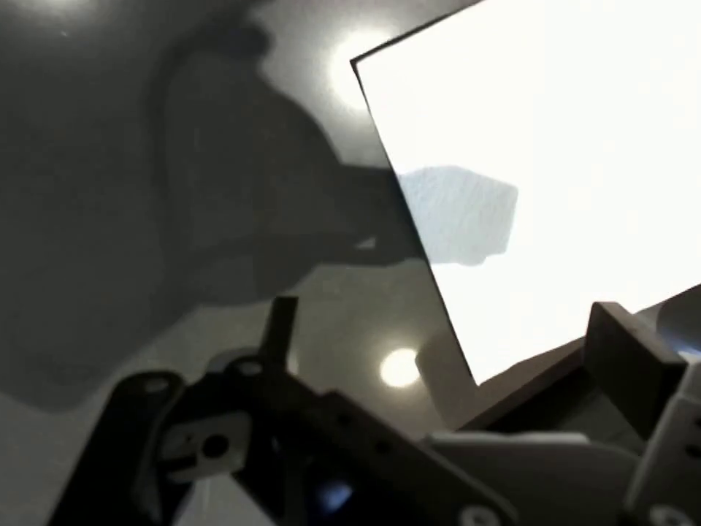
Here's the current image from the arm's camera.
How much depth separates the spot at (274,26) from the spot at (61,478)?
Approximately 5.9 cm.
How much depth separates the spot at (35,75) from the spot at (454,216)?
Approximately 4.2 cm.
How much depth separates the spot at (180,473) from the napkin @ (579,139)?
Approximately 9.3 cm.
